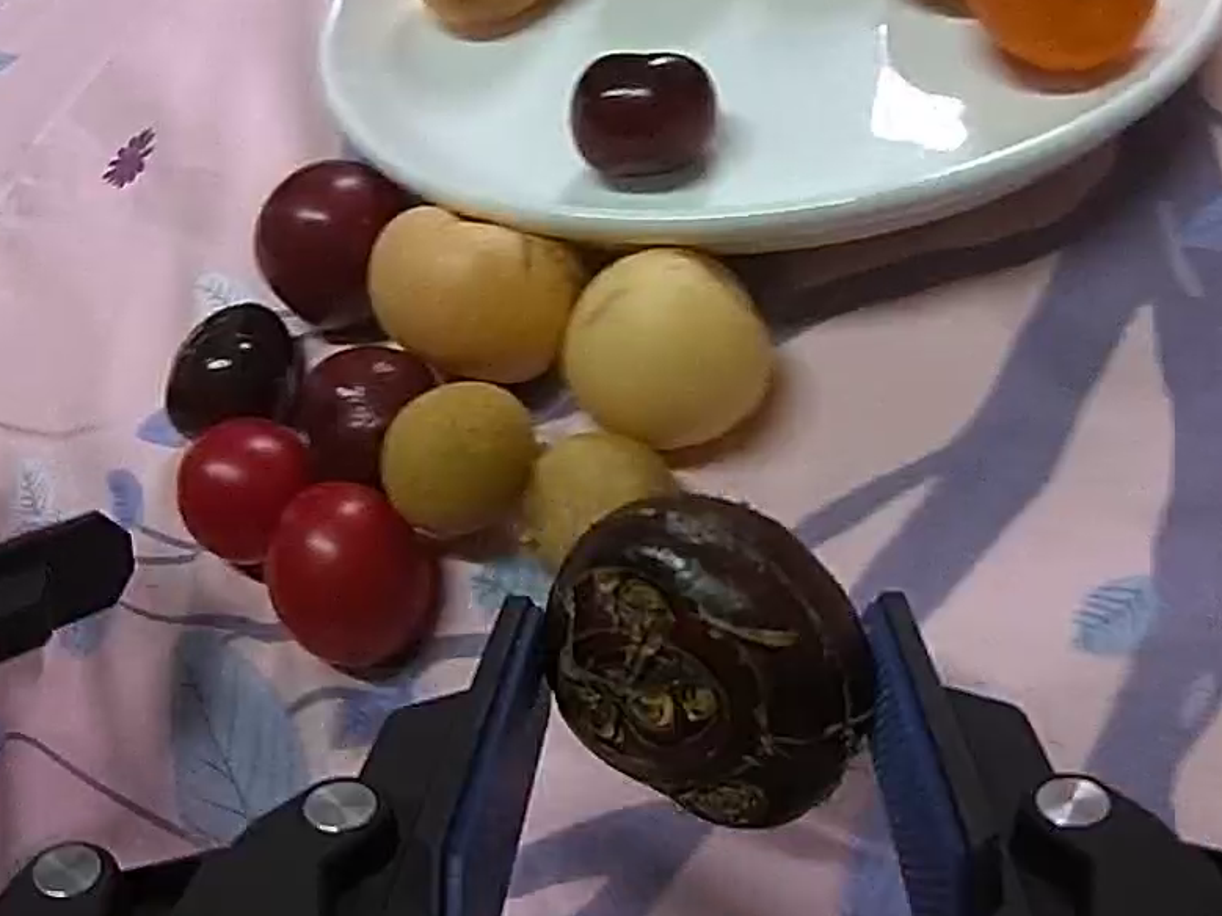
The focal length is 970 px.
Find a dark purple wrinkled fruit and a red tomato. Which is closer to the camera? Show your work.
Dark purple wrinkled fruit: pixel (709, 659), depth ≈ 10.3 cm
Red tomato: pixel (352, 574), depth ≈ 15.4 cm
Comparison: 10.3 < 15.4
Closer: dark purple wrinkled fruit
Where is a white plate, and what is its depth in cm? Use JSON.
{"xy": [866, 107], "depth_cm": 22.6}
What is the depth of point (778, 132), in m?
0.23
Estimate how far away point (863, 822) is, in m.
0.14
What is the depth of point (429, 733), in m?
0.09
